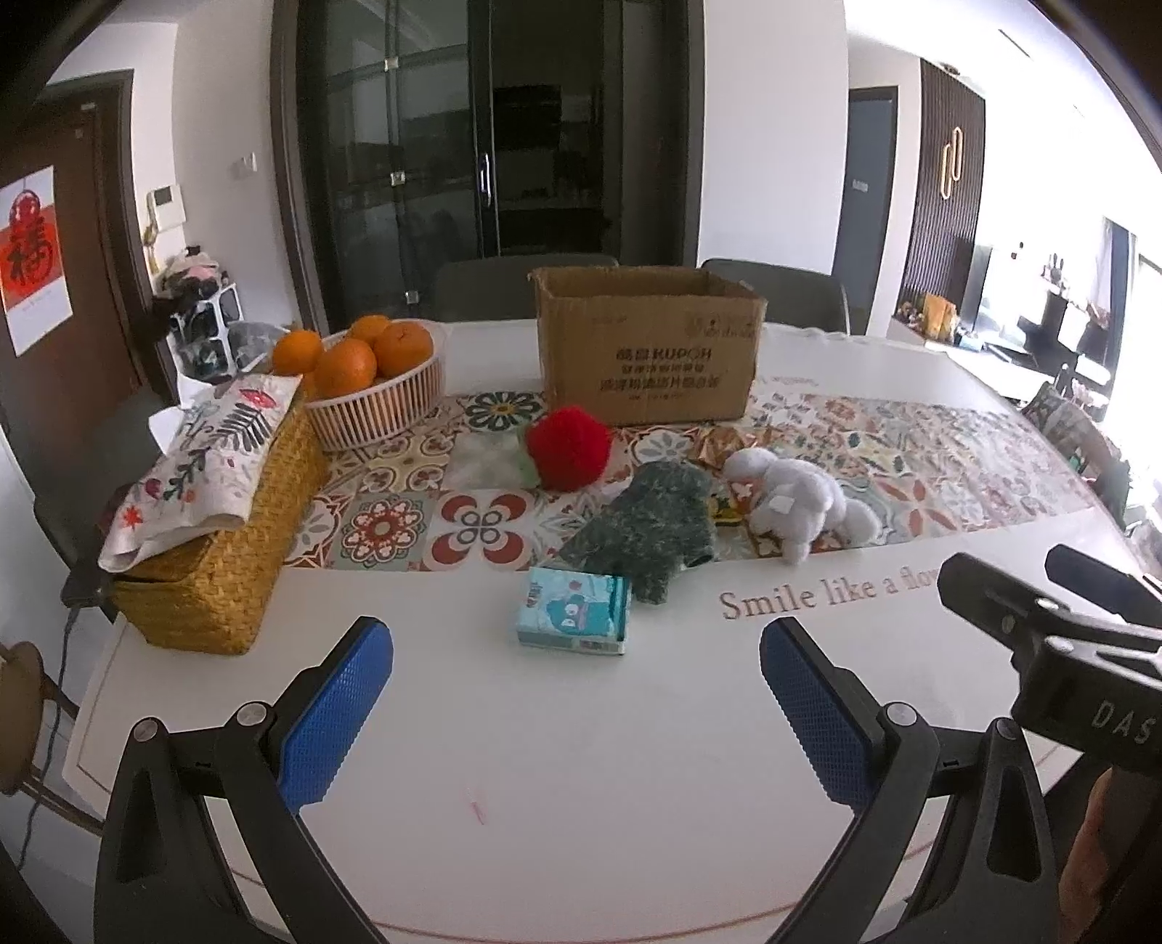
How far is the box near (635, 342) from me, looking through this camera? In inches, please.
I'd say 16.8in.
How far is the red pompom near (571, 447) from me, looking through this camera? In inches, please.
I'd say 15.3in.
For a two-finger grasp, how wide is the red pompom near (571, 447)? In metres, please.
I'd estimate 0.076m.
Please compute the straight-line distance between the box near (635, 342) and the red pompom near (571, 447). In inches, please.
I'd say 5.3in.
